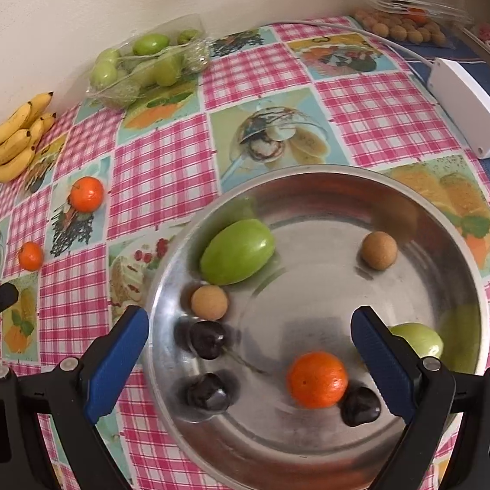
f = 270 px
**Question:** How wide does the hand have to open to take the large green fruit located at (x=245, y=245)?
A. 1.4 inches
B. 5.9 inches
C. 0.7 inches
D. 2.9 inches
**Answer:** A. 1.4 inches

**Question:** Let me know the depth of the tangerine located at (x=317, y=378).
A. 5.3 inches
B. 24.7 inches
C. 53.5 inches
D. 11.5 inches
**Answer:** A. 5.3 inches

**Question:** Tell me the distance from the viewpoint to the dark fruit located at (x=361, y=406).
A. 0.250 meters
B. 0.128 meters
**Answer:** B. 0.128 meters

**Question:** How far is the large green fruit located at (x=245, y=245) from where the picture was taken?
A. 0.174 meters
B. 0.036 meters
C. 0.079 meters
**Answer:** A. 0.174 meters

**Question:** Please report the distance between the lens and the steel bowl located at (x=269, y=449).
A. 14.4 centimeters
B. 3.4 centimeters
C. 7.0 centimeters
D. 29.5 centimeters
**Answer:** A. 14.4 centimeters

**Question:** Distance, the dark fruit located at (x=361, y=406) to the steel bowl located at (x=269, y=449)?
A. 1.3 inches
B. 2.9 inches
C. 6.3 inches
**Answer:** B. 2.9 inches

